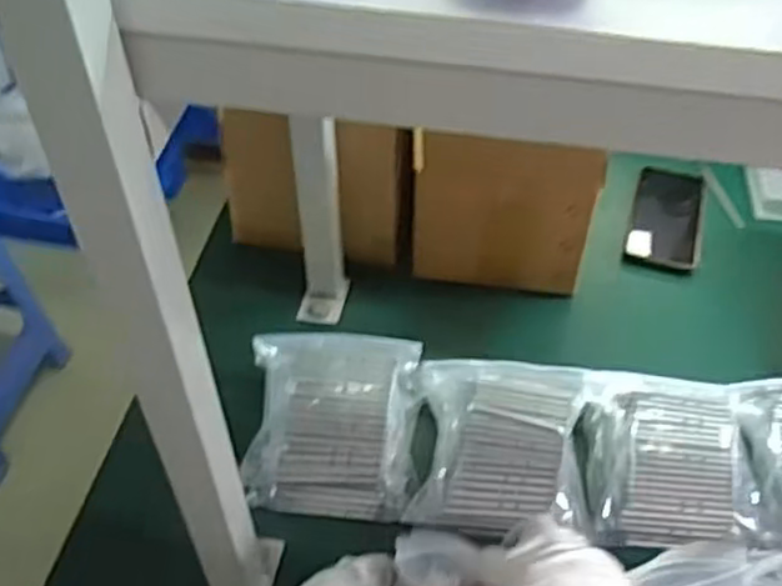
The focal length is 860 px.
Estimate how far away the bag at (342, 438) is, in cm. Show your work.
Edges: (330, 332), (330, 517)
Actual size ≈ 15.4 cm
Size in the image = 517 − 332 = 185 px
Depth = focal length × actual size ÷ size in the image = 860 × 15.4 ÷ 185 = 71.6 cm
